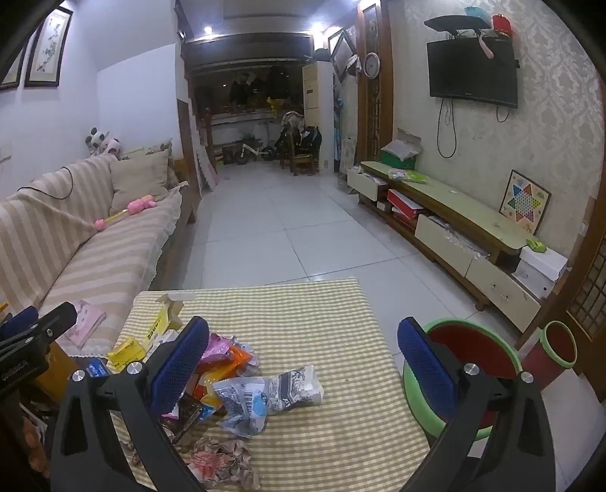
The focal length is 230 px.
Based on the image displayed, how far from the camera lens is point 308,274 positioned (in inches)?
49.13

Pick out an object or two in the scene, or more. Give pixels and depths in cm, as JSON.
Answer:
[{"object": "crumpled silver-blue wrapper", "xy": [264, 397], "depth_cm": 24.3}, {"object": "low TV cabinet", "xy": [454, 223], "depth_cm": 105.8}]

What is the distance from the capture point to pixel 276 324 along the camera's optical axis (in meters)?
0.412

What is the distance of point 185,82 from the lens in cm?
162.7

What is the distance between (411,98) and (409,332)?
2.144 meters

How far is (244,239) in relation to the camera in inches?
62.92

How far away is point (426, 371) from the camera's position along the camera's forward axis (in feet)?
0.246

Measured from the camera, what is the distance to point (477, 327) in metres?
0.349

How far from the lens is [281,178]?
296.8 centimetres

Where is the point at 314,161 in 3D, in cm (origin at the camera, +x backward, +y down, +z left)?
(-300.5, -126.8, -15.4)

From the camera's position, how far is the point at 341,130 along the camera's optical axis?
9.329 feet

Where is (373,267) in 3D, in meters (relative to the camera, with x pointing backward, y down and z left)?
(-1.285, 0.076, -0.400)

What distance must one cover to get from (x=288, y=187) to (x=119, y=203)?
72.30 inches

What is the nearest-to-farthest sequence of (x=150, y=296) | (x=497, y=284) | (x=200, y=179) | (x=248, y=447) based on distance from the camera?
(x=248, y=447), (x=150, y=296), (x=497, y=284), (x=200, y=179)

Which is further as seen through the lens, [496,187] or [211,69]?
[211,69]

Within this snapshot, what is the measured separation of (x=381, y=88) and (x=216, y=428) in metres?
2.493

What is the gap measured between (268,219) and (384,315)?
1229 mm

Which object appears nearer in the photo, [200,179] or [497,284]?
[497,284]
